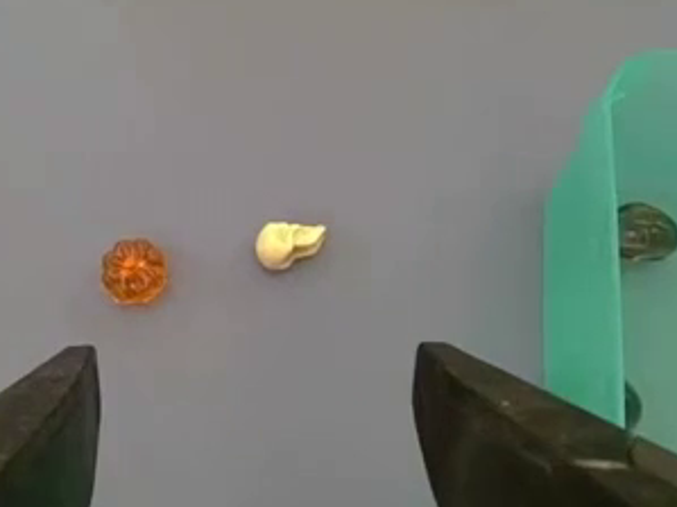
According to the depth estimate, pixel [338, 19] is 29.9 cm from the camera.
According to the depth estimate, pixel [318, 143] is 28.1 cm from the camera.
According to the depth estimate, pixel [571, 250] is 24.6 cm from the camera.
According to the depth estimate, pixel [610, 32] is 30.8 cm from the camera.
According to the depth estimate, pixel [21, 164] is 26.6 cm from the camera.
